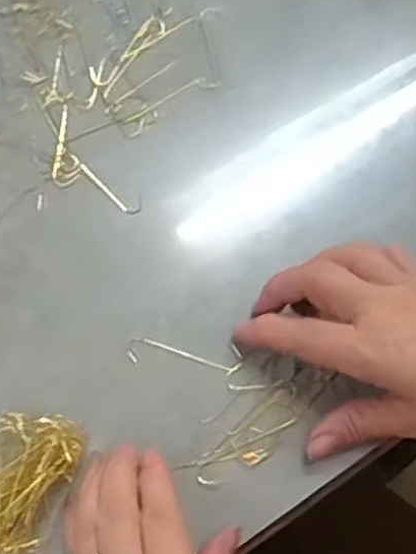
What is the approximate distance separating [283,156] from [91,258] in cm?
13.6

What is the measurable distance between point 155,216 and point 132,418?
0.406ft

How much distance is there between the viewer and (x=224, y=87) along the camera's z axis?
18.70 inches

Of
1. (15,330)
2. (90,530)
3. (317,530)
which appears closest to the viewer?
(90,530)

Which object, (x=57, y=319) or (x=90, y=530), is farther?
(x=57, y=319)

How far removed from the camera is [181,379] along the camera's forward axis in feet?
1.262

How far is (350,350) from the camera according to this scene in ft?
1.131

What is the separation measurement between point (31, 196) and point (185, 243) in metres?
0.096

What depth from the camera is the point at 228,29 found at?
49.8 cm

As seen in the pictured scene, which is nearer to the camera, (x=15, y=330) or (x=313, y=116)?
(x=15, y=330)

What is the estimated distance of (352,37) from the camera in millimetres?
494

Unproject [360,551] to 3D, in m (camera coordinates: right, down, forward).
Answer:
(0.121, 0.218, 0.558)

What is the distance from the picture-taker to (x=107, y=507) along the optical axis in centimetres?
32.4

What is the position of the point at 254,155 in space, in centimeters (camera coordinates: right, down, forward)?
(2.8, -7.4, 45.5)

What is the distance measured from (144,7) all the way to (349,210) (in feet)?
0.665

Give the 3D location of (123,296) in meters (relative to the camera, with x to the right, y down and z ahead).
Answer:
(-0.048, 0.011, 0.407)

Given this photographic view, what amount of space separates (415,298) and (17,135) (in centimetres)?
25.8

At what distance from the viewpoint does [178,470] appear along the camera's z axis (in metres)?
0.359

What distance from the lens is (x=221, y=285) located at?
0.422 metres

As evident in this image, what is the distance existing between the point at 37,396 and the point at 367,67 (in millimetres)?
288

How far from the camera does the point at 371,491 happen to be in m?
0.567

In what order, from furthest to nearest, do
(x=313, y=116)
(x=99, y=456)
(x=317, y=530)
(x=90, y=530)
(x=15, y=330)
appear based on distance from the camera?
(x=317, y=530) → (x=313, y=116) → (x=15, y=330) → (x=99, y=456) → (x=90, y=530)
